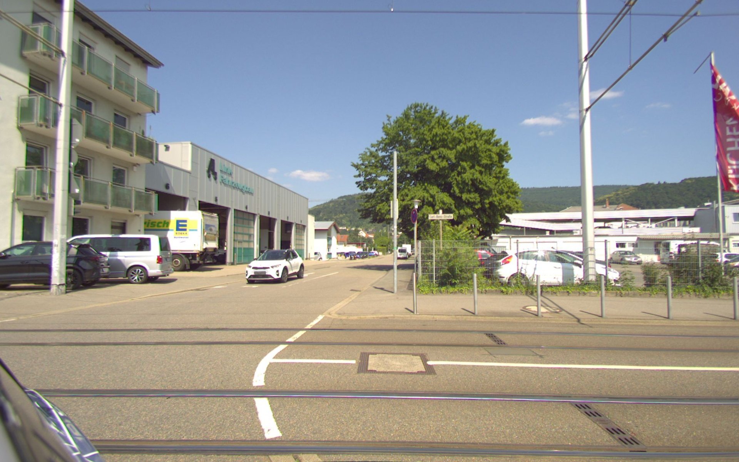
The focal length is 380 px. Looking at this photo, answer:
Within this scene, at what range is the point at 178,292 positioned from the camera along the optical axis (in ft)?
46.4

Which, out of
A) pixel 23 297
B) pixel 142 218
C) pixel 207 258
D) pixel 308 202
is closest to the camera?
pixel 23 297

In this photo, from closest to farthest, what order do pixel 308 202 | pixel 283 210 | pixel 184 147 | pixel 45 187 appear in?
pixel 45 187 < pixel 184 147 < pixel 283 210 < pixel 308 202

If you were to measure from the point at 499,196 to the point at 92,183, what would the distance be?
22.8 metres

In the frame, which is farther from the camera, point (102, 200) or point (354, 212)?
point (354, 212)

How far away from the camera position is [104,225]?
19036mm

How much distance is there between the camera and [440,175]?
25922 millimetres

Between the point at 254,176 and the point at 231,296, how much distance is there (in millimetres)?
26404

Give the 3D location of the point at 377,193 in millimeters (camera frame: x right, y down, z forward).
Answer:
(1069, -2778, 30497)

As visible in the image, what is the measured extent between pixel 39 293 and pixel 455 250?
13.0m

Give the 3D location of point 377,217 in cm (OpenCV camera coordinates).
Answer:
(101, -92, 2943)

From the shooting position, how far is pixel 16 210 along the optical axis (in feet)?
48.7

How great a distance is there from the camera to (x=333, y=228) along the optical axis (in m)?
71.7

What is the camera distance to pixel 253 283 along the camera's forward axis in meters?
17.9

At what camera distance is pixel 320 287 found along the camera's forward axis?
15.9 m

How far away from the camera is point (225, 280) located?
64.5 ft

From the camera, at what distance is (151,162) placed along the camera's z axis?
811 inches

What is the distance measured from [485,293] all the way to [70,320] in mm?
10452

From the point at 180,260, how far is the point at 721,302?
24394 mm

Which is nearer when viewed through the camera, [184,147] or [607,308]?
[607,308]

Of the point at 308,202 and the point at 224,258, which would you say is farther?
the point at 308,202

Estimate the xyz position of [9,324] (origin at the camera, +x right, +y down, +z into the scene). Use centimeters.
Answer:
(-710, 185, 769)

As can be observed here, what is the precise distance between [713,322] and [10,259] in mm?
18944
